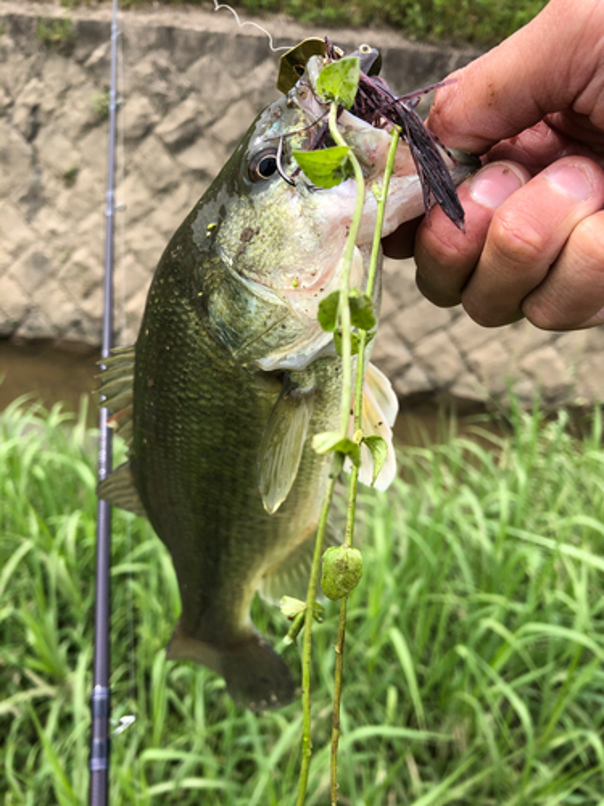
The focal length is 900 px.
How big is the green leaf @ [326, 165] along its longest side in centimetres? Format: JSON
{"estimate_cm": 2.0}

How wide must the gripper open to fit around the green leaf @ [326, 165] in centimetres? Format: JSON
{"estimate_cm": 1.4}

